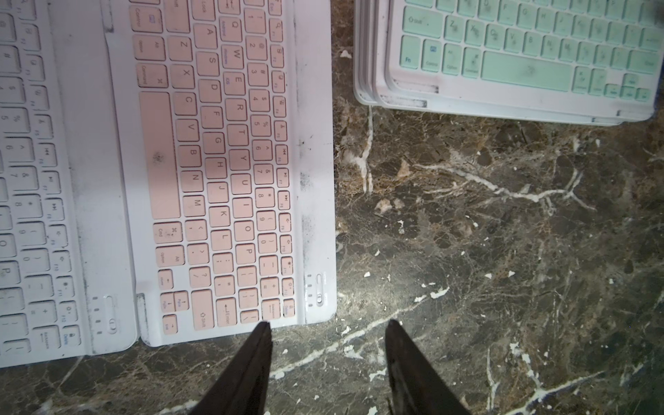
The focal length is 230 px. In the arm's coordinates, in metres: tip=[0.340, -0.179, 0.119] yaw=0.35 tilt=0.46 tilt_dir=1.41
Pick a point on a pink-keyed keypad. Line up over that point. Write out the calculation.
Pink-keyed keypad: pixel (223, 162)
Going straight down, the gripper lands at: (298, 257)
Gap right in the picture ≈ -0.056 m
Gap up in the picture ≈ 0.073 m
Picture right, in the arm's axes = (cos(yaw), sin(yaw)) = (cos(0.35), sin(0.35)) = (0.939, 0.343)
Picture up, in the arm's axes = (-sin(yaw), cos(yaw)) = (-0.343, 0.939)
Move = gap right * picture right + gap up * picture up = -0.056 * (0.939, 0.343) + 0.073 * (-0.343, 0.939) = (-0.078, 0.049) m
Goal = tip + move = (0.340, -0.179) + (-0.078, 0.049) = (0.262, -0.130) m
Distance to move = sqrt((-0.078)^2 + 0.049^2) = 0.092 m
Lined up before moving (within 0.02 m)? 0.092 >= 0.02, so no
